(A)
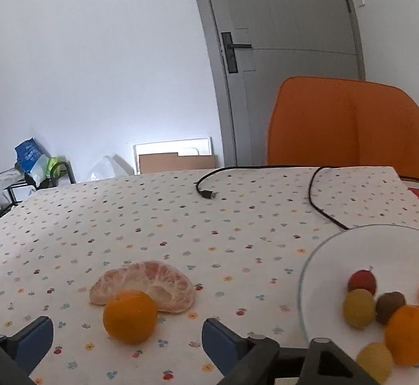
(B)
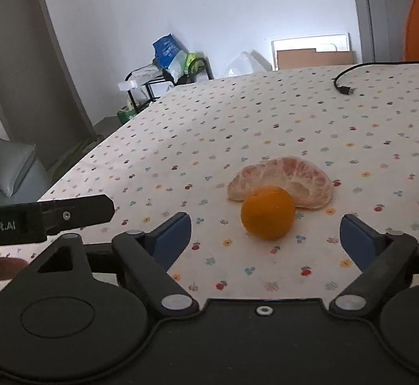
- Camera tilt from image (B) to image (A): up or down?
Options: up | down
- up
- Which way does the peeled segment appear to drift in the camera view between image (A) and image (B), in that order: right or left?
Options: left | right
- right
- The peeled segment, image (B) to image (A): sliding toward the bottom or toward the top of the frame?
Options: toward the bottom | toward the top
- toward the bottom
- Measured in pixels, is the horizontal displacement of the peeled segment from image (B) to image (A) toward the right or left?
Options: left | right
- left
